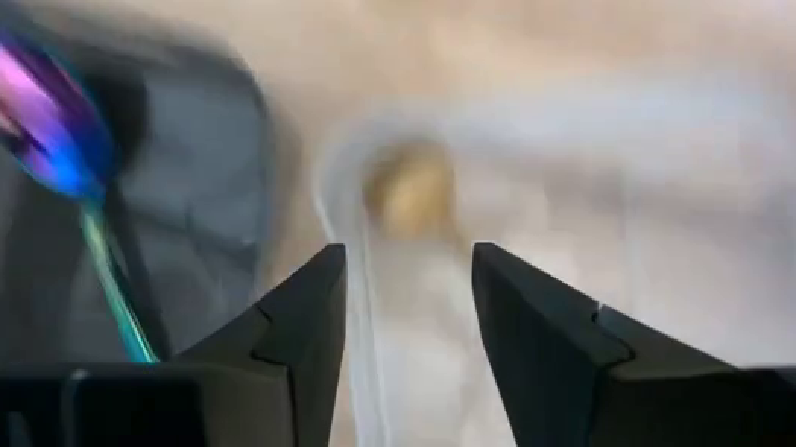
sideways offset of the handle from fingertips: left: 11.1 cm
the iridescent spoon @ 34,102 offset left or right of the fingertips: left: 13.4 cm
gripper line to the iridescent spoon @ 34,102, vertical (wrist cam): up: 1.8 cm
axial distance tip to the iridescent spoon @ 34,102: 8.1 cm
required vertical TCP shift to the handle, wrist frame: down: 8.9 cm
